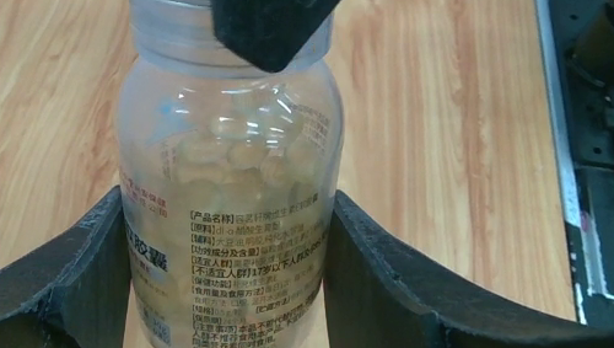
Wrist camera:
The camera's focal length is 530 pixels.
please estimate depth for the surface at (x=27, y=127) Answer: about 433 mm
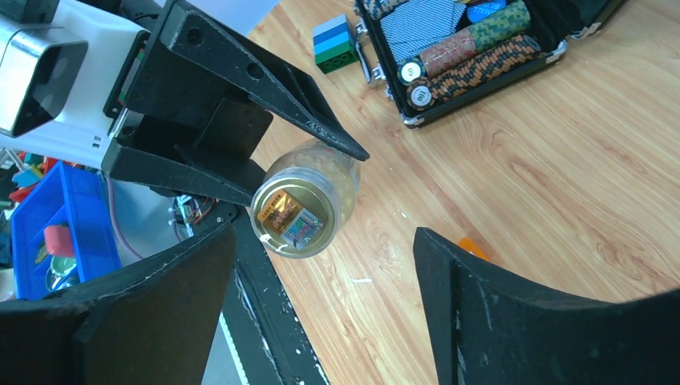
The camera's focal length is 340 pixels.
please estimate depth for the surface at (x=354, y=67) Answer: about 569 mm
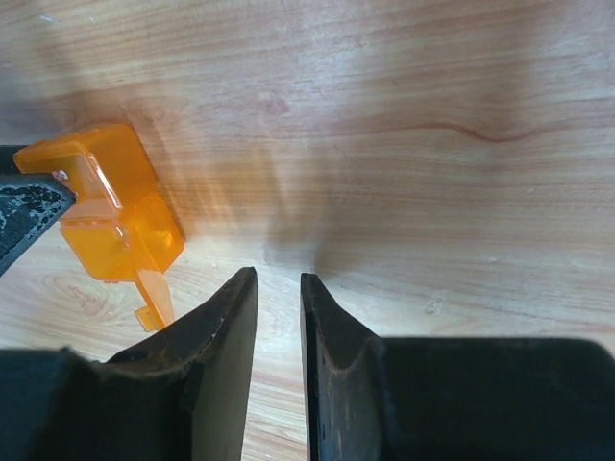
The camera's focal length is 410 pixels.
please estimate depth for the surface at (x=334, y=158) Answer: about 122 mm
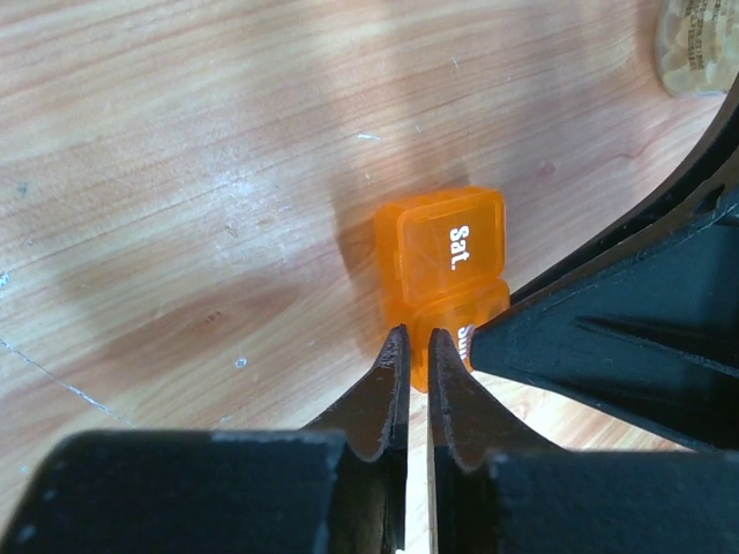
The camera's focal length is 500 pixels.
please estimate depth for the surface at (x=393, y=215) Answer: about 138 mm
